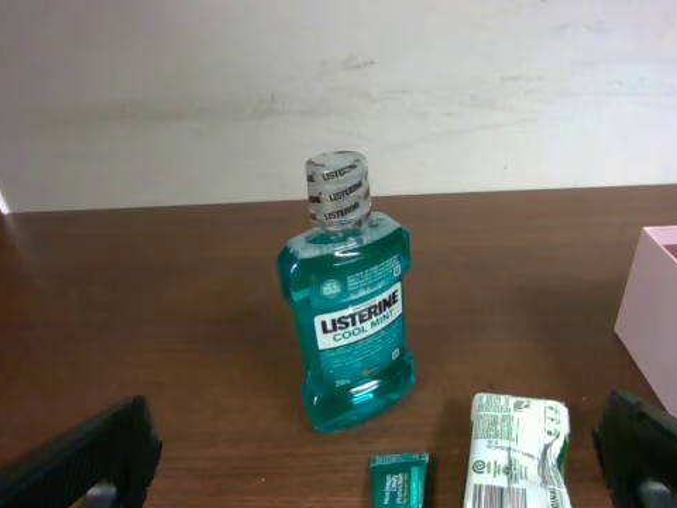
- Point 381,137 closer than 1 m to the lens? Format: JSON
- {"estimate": true}
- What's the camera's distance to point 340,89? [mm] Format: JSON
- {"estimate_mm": 557}
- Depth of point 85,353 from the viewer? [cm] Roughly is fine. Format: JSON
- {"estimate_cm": 40}
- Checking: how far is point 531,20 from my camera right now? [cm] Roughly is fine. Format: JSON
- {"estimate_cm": 50}
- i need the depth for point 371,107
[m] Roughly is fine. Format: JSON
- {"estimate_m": 0.57}
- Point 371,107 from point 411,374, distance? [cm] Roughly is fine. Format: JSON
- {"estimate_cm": 37}
